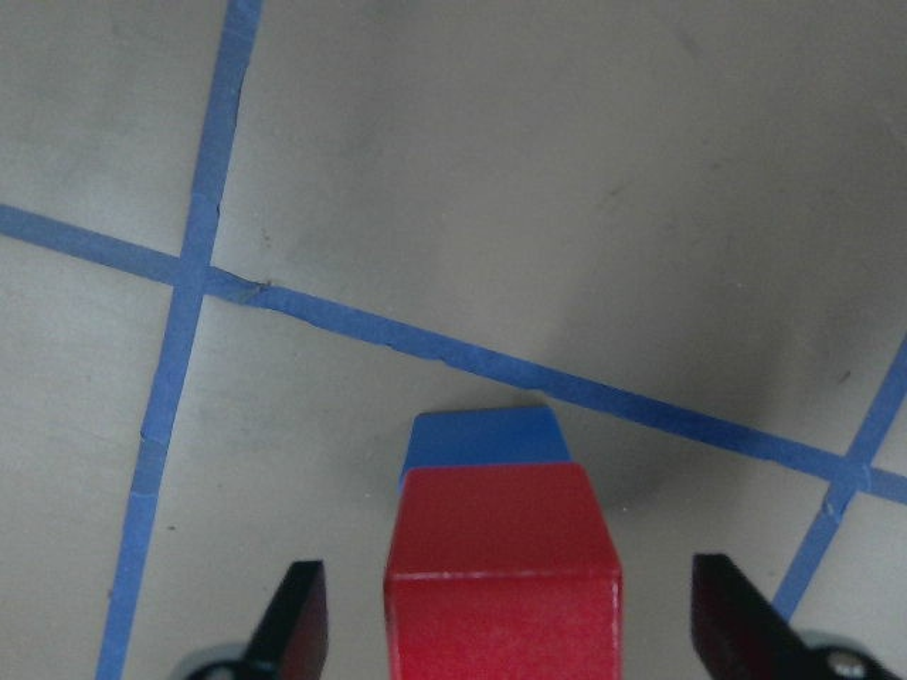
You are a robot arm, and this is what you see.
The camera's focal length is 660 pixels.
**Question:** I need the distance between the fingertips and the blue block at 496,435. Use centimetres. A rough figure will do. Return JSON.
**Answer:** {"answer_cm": 5}

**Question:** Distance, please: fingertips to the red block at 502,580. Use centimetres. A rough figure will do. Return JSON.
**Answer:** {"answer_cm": 3}

